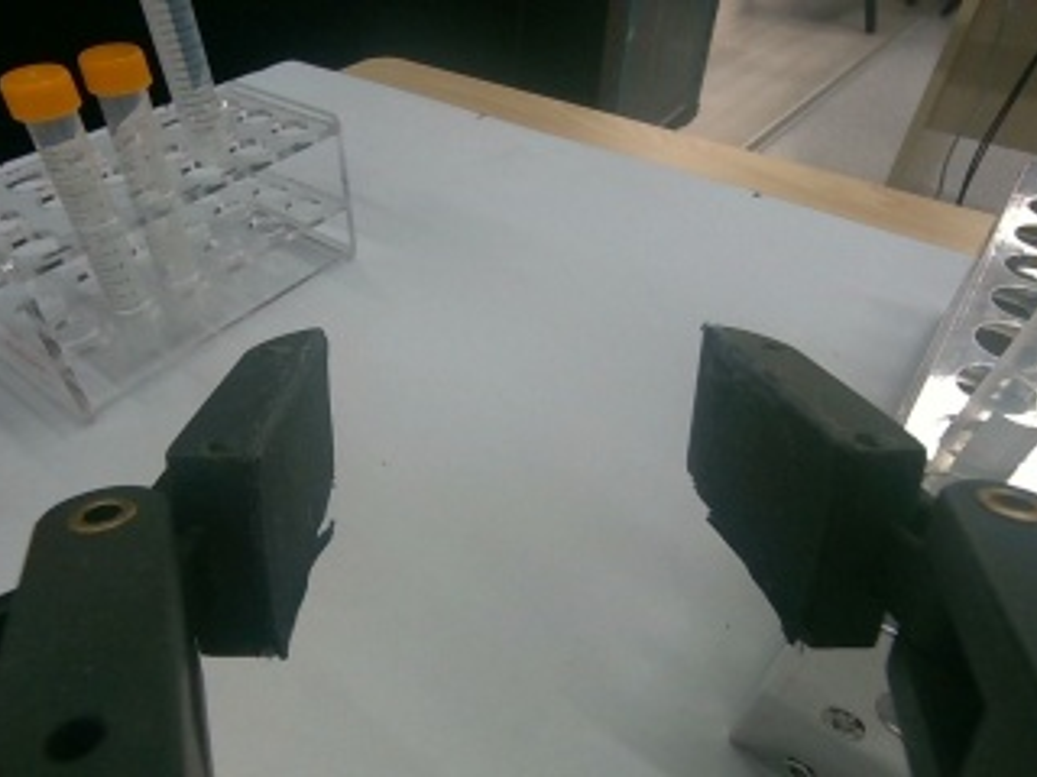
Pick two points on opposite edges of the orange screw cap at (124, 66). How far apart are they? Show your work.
Real size ≈ 2.0 cm
Endpoints: (86, 76), (145, 61)
Apparent size = √((145 − 86)² + (76 − 61)²) = 61 px
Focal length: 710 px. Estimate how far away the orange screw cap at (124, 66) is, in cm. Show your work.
Distance = focal length × real size ÷ apparent size = 710 × 2.0 ÷ 61 = 23.3 cm
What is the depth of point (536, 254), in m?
0.36
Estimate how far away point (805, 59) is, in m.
2.63
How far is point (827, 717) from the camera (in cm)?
15.4
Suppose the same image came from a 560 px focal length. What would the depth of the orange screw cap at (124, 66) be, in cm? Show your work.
Distance = focal length × real size ÷ apparent size = 560 × 2.0 ÷ 61 = 18.4 cm
